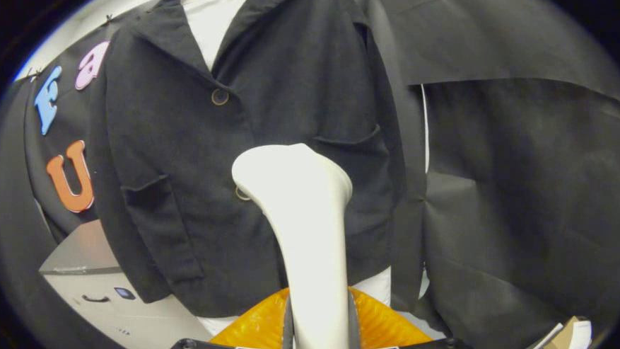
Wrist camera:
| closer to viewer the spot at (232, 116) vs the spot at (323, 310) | spot at (323, 310) |
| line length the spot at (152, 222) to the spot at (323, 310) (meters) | 0.238 |
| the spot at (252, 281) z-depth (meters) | 0.256 |
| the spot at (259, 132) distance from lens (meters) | 0.248 |
